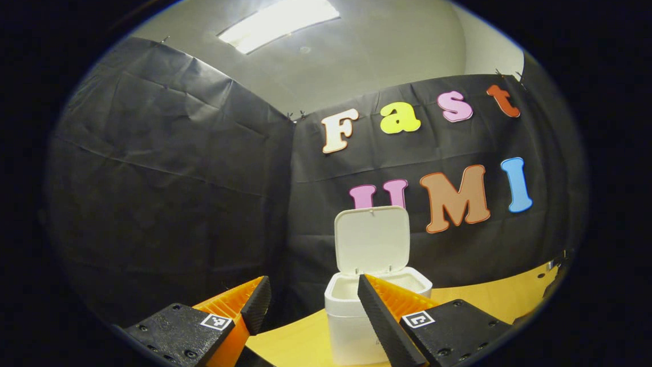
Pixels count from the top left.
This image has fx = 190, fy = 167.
What is the distance between the point at (194, 122) and the point at (401, 134), measured point to point? In centimetres, please. Reply in plain English. Answer: approx 95.8 cm
What distance is the point at (401, 134) from the camera at? In centimetres, please. Reply in plain English. Answer: I'd say 86.3 cm.
Which is nearer to us in this shot, the point at (408, 100) or the point at (216, 205)? Reply in plain English. Answer: the point at (216, 205)
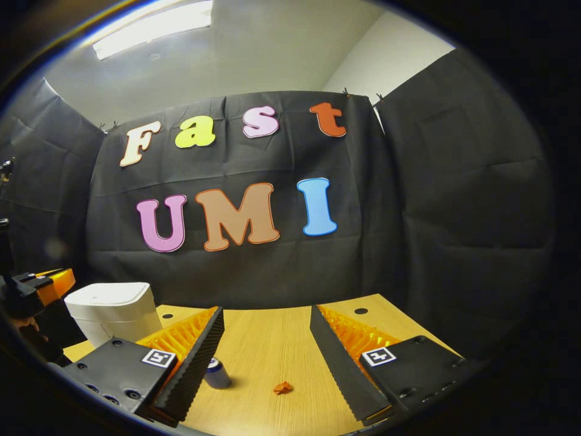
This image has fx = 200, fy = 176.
What is the distance between the wooden worktop at (268, 356) and the point at (206, 278), measured point to point? In centimetres, please. Reply in plain English. Answer: approx 55.1 cm
What distance is the pop can at (216, 372) from the camera at? In centimetres, please. Reply in plain English. Answer: I'd say 26.1 cm.
Which is nearer to us in this shot, the point at (206, 278) or the wooden worktop at (268, 356)? Reply in plain English. Answer: the wooden worktop at (268, 356)
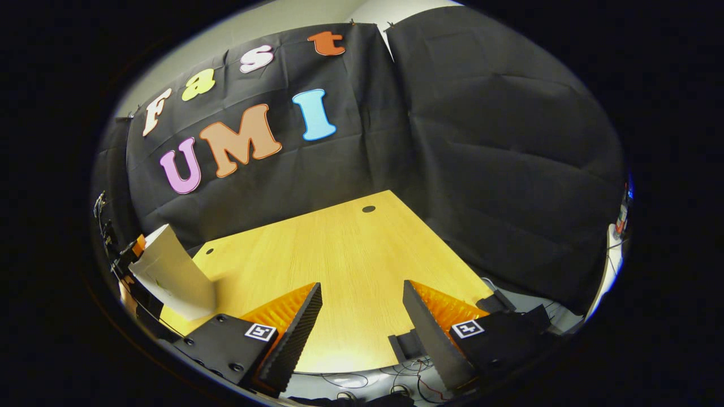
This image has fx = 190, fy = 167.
What is the distance between the desk at (350, 249) and the point at (392, 283), measured point to point? In centimetres, please. Reply in plain English. Answer: approx 19.0 cm
What distance is the desk at (350, 249) from the camera at? In centimetres, please. Reply in plain English. Answer: I'd say 52.7 cm.
Which is nearer to us in this shot, the point at (196, 213) or the point at (391, 284)? Reply in plain English. Answer: the point at (391, 284)
